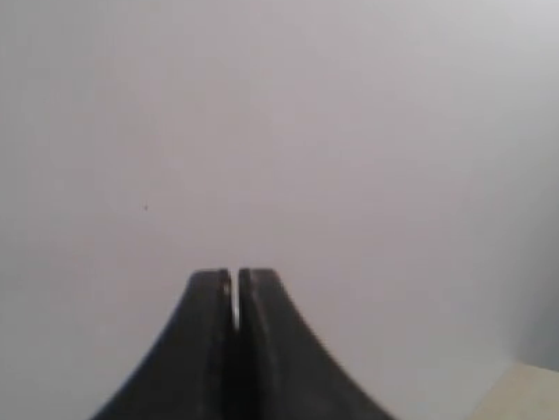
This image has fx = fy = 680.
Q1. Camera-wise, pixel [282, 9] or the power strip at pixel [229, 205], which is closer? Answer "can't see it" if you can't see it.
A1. can't see it

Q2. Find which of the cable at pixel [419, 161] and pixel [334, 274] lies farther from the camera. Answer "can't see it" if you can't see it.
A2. can't see it

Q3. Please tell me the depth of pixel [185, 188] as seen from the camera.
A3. Approximately 0.696 metres

